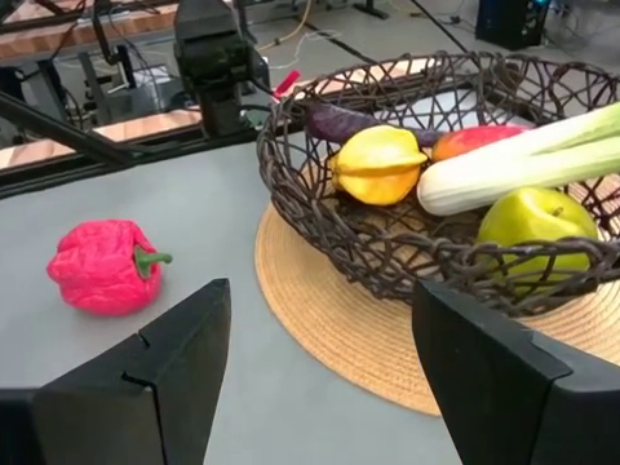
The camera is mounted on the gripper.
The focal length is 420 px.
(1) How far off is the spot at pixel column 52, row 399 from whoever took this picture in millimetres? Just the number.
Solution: 37
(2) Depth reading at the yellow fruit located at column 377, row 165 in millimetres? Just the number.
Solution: 367
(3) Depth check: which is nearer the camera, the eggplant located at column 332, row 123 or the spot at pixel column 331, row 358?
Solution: spot at pixel column 331, row 358
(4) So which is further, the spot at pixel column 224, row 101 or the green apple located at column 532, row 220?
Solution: spot at pixel column 224, row 101
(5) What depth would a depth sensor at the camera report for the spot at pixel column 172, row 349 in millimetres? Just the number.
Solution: 68
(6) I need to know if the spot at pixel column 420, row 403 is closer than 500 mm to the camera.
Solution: Yes
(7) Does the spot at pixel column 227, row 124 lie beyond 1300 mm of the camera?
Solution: No
